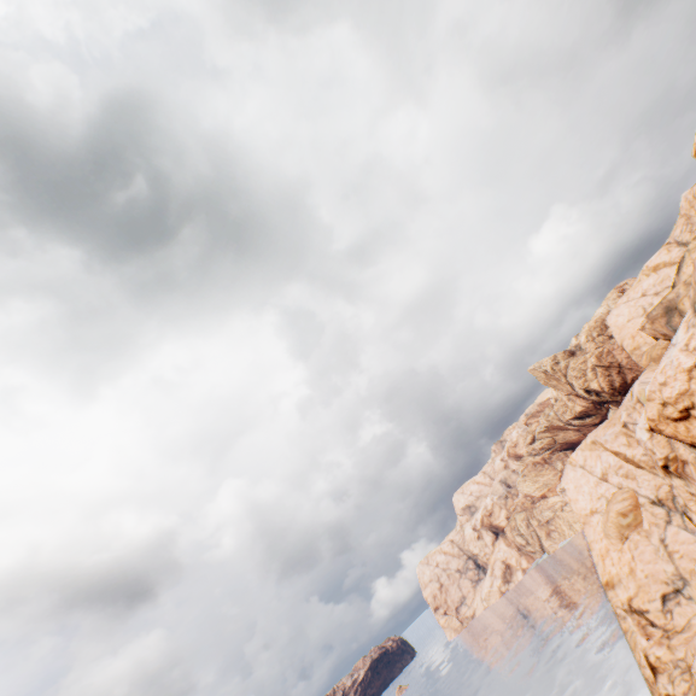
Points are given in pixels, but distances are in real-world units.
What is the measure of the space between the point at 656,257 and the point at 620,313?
23.6 ft

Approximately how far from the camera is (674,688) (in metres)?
33.1

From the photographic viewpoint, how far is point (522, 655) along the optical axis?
7343cm

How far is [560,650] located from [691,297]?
6559 centimetres

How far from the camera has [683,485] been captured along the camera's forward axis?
1163 inches

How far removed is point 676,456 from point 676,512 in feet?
42.7

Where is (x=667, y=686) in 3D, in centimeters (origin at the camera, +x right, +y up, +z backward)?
(2818, -3013, -3365)

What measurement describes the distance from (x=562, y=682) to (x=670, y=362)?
54.2 meters

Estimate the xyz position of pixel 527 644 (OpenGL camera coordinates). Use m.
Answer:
(36.03, -60.15, -76.30)

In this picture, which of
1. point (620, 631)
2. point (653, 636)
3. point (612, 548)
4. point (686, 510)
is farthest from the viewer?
point (620, 631)

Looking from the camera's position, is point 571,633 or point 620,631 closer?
point 620,631

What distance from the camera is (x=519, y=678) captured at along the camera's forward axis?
65.7 meters

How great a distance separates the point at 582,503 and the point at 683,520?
11.2 meters

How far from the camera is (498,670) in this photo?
77095mm

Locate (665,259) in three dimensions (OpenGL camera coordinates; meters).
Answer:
(36.65, 9.95, -46.16)

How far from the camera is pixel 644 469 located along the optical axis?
3905cm

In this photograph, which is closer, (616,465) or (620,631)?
(616,465)

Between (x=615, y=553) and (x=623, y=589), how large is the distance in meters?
3.56

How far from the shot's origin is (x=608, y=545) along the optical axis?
4329 cm

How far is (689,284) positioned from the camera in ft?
109

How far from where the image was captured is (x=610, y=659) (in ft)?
159

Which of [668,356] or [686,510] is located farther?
[686,510]

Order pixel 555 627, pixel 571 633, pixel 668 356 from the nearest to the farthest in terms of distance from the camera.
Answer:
pixel 668 356, pixel 571 633, pixel 555 627
